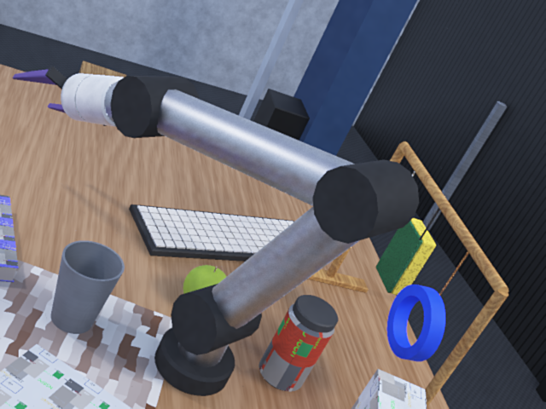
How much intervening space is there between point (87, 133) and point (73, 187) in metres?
0.218

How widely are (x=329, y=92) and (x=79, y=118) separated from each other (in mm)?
1619

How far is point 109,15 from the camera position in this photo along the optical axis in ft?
13.583

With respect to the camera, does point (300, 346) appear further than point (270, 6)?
No

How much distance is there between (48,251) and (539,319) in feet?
8.771

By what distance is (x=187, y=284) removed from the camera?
1115 mm

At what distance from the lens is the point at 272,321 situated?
3.916 feet

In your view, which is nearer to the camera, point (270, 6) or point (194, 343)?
point (194, 343)

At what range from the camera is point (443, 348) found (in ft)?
10.169

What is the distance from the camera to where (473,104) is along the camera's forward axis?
155.05 inches

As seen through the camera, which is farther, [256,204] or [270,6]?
[270,6]

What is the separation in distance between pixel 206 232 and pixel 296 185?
1.650 feet

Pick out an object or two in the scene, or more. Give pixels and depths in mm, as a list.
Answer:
- jar (298, 342): 1015 mm
- cup (82, 290): 936 mm

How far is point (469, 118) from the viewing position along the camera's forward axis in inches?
155.35

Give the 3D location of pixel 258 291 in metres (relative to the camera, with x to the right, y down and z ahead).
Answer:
(-0.017, 0.107, 0.888)

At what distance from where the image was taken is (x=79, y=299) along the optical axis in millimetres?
945

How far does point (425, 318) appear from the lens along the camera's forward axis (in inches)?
40.15

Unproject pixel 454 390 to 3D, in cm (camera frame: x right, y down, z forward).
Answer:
(71.4, 73.4, 287.0)
